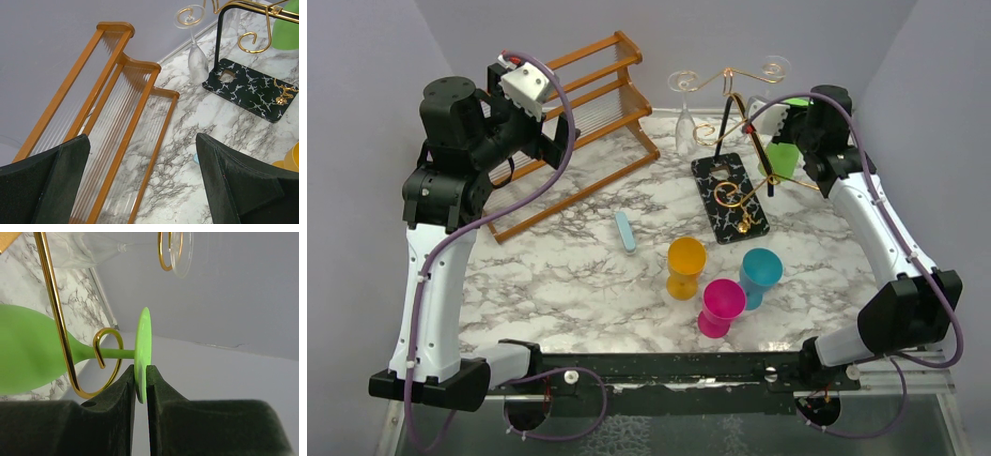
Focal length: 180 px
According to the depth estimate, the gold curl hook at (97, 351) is 0.137 meters from the camera.
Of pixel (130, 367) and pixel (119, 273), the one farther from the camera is pixel (119, 273).
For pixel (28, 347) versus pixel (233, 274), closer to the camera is pixel (28, 347).
